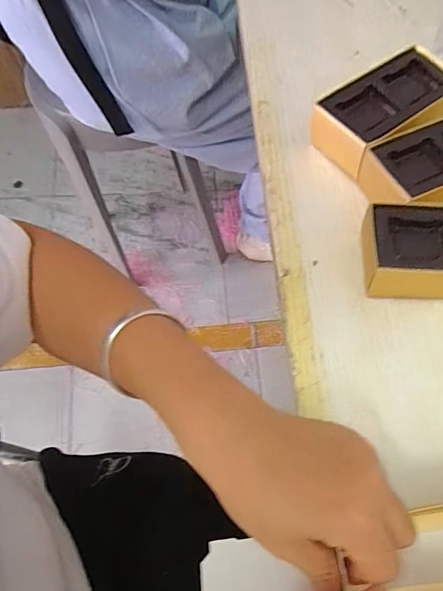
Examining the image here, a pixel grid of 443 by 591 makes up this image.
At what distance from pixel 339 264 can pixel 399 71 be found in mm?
172

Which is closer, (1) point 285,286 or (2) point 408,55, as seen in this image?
(1) point 285,286

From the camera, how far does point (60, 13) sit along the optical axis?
2.328 feet

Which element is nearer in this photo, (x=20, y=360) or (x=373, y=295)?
(x=373, y=295)

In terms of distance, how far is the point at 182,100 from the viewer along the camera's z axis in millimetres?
768

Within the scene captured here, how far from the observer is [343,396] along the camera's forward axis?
0.790ft

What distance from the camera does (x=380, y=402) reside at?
235 millimetres

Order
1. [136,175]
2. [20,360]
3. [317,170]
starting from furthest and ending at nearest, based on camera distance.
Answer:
[136,175]
[20,360]
[317,170]

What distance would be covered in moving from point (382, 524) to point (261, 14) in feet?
1.508

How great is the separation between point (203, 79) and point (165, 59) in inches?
2.22

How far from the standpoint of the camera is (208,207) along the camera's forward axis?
129.8 cm

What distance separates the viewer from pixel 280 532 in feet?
0.527

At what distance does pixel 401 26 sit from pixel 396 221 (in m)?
0.263

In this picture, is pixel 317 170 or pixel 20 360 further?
pixel 20 360

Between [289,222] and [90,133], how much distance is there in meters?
0.638

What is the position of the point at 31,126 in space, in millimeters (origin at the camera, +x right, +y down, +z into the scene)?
(-519, -440, 1555)

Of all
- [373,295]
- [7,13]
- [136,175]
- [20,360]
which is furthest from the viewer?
[136,175]

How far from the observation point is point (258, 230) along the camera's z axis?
3.696 feet

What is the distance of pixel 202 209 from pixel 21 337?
41.29 inches

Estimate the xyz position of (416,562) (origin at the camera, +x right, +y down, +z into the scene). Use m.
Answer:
(0.107, 0.148, 0.176)

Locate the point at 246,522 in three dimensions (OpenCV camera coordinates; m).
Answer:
(0.011, 0.106, 0.169)

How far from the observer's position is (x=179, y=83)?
0.757 m

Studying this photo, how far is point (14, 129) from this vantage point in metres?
1.585
